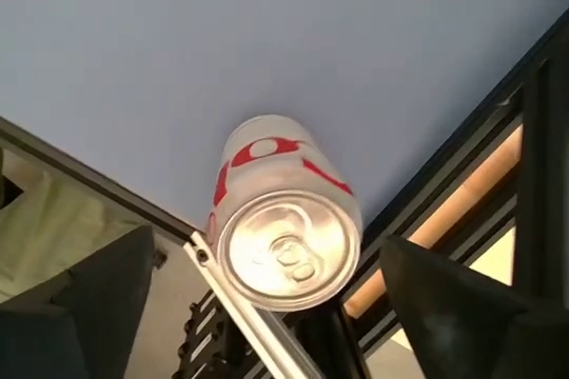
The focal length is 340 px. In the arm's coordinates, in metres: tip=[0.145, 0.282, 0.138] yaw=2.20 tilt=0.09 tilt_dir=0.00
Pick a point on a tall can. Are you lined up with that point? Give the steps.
Tall can: at (283, 230)
Spot straight below the gripper: (271, 215)
Error right in the picture ≈ 0.005 m
Error up in the picture ≈ -0.005 m
Picture right, in the arm's axes = (cos(yaw), sin(yaw)) = (cos(2.20), sin(2.20)) = (-0.589, 0.808)
Picture up, in the arm's axes = (-sin(yaw), cos(yaw)) = (-0.808, -0.589)
Move = error right × picture right + error up × picture up = 0.005 × (-0.589, 0.808) + (-0.005) × (-0.808, -0.589) = (0.001, 0.007) m
New position = tip + move = (0.145, 0.282) + (0.001, 0.007) = (0.146, 0.289) m
Distance to move = √(0.001² + 0.007²) = 0.007 m
Lined up (within 0.02 m)? 0.007 < 0.02, so yes
